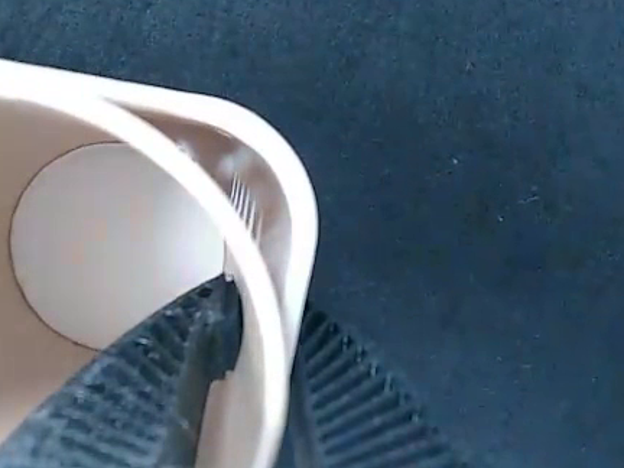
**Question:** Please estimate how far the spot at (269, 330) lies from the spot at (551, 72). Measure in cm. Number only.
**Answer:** 17.2

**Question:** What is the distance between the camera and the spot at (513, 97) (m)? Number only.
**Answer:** 0.237

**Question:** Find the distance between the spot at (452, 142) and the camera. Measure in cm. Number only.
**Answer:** 23.8

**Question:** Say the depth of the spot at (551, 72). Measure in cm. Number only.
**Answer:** 23.7

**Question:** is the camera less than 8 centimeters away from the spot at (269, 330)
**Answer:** no

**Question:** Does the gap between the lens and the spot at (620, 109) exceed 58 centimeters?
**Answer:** no

